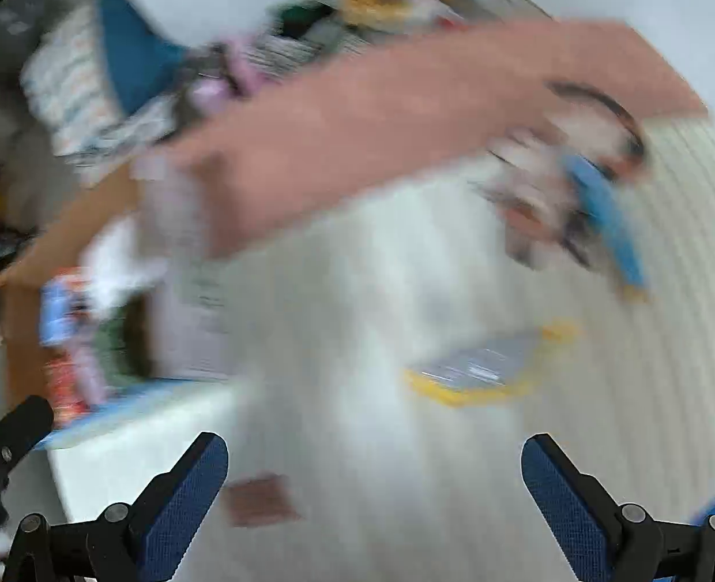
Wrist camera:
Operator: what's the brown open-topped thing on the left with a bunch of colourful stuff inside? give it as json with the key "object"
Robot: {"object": "cardboard box"}
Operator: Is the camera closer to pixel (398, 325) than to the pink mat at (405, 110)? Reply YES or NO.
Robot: YES.
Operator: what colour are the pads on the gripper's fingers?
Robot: the pads on the gripper's fingers are dark blue.
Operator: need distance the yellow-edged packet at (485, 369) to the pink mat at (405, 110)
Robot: About 30.2 cm.
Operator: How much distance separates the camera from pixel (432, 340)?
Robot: About 30.5 cm.
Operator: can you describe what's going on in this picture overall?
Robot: it's a blurry view from a gripper looking down at a pale surface with a pinkish strip across it. there's a cardboard box full of mixed items on the left, a yellow-edged packet near the middle and a small jumble of things at the upper right. more clutter, including something that looks like a cushion, is at the top left.
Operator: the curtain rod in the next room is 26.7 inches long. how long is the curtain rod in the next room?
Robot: 26.7 inches
